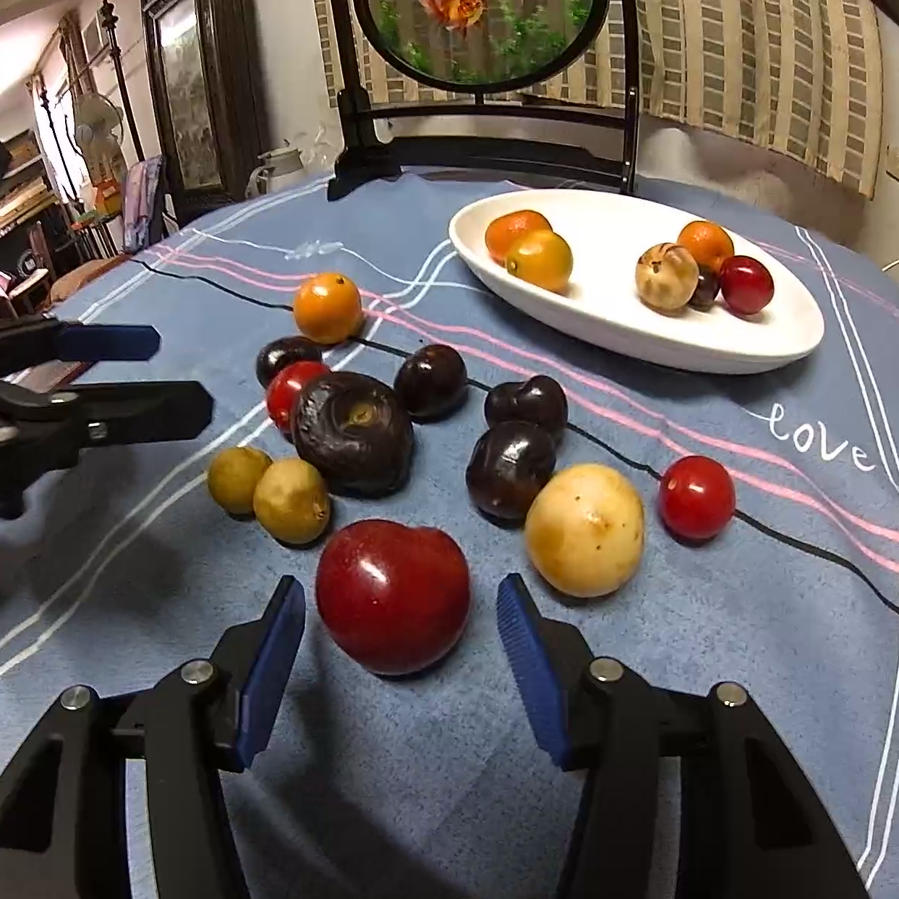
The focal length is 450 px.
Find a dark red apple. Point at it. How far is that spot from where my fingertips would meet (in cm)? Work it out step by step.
Where the fingertips would meet: at (408, 595), depth ≈ 12.9 cm
Dark red apple: at (392, 586), depth ≈ 10.1 cm
Ahead = object depth - fingertip depth = 10.1 - 12.9 = -2.8 cm
Right of the fingertips ≈ -0.4 cm
Down from the fingertips ≈ -1.0 cm
Distance = √(ahead² + right² + down²) = √((-2.8)² + (-0.4)² + (-1.0)²) = 3.0 cm
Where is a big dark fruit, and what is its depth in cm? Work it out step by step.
Pixel: (351, 429)
Opposite edges: (291, 425), (413, 441)
Apparent size = √((413 - 291)² + (441 - 425)²) = 123 px
Actual size ≈ 4.5 cm
Distance from the camera = focal length × actual size / apparent size = 450 × 4.5 / 123 = 16.5 cm
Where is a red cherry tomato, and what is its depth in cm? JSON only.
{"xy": [697, 491], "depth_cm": 12.0}
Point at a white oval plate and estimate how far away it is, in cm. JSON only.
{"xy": [609, 230], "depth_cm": 29.4}
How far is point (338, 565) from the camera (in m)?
0.107
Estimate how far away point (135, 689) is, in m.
0.115
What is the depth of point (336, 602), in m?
0.104
